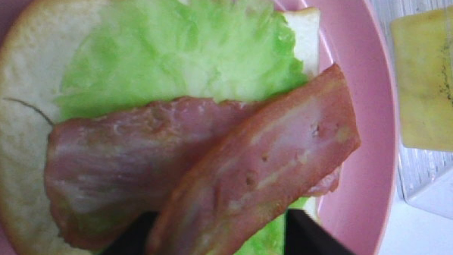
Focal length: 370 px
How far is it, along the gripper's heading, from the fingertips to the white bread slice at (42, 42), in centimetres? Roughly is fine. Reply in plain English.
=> Projected onto the approach axis, the distance from the fingertips to the white bread slice at (42, 42) comes to 1 cm.
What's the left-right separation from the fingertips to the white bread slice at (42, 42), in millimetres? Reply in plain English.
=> The TCP must translate sideways to align with the white bread slice at (42, 42), by 52 mm left.
